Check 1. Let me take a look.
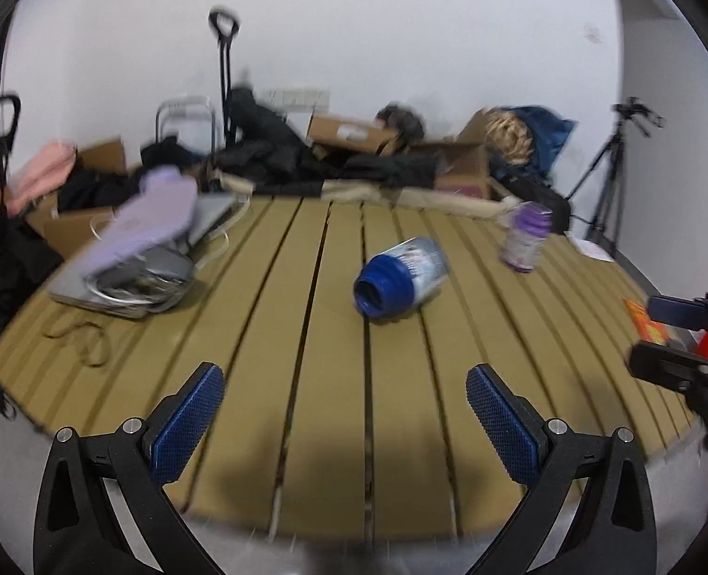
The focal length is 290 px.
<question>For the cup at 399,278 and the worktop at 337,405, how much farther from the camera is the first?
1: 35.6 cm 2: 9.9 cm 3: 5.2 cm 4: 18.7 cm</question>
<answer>3</answer>
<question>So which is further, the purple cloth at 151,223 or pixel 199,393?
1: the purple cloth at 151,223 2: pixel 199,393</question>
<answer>1</answer>
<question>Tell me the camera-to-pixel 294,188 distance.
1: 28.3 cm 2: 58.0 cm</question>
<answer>2</answer>
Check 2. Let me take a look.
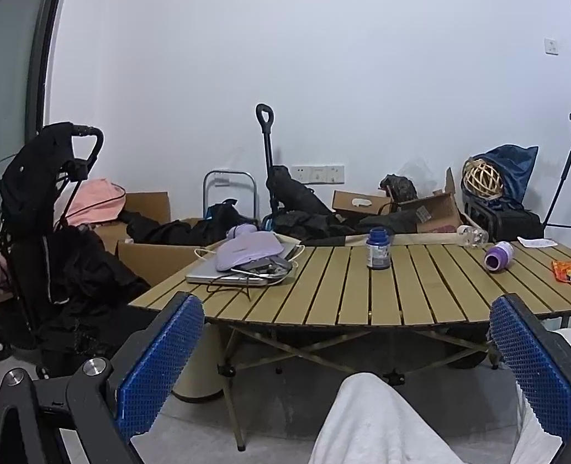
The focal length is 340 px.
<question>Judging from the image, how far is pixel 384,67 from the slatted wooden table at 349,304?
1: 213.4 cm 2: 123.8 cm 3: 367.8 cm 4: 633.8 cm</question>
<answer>2</answer>
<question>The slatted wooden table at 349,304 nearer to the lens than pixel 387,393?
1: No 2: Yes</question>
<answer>1</answer>
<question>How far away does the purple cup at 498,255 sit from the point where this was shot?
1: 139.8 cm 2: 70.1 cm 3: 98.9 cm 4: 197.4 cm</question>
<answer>2</answer>
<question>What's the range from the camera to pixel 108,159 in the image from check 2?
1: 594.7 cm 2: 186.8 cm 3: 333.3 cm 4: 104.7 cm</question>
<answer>2</answer>
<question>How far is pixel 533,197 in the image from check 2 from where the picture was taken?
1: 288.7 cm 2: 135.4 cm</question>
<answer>2</answer>
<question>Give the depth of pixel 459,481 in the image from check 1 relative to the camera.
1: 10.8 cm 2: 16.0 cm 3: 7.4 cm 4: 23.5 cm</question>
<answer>2</answer>
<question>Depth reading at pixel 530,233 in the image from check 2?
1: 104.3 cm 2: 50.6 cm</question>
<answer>1</answer>
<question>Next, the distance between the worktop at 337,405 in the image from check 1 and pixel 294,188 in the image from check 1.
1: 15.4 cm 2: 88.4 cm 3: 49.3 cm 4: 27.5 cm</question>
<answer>3</answer>
